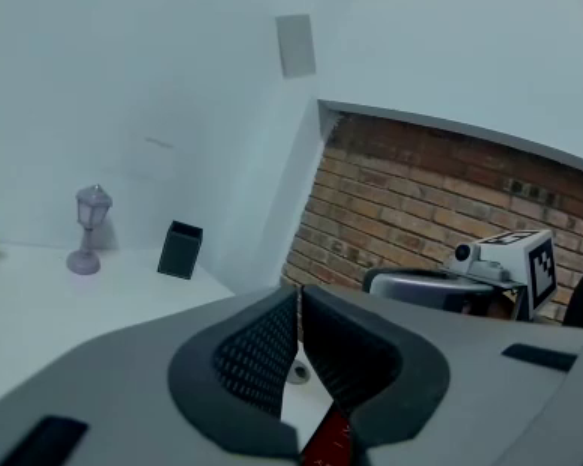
Depth-wise, the brick wall at (445, 197) or the spot at (167, 63): which comes first?

The spot at (167, 63).

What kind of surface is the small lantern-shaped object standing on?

A plain white surface

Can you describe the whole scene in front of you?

My gripper's dark, textured fingers are in the foreground, with something dark red with lettering partly visible below them. To the left, a small lantern-shaped ornament and a dark open-topped container stand on a white surface against a pale wall. To the right, there is a section of exposed brick and some equipment with a black-and-white square marker.

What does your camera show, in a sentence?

It shows a gripper in a white-walled room with an exposed brick section, a small lamp-post-like ornament and a dark container.

Where along the depth axis is the spot at (444, 74), counting from the camera?

51.0 cm, roughly.

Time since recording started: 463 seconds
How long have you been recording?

I have been recording for 463 seconds.

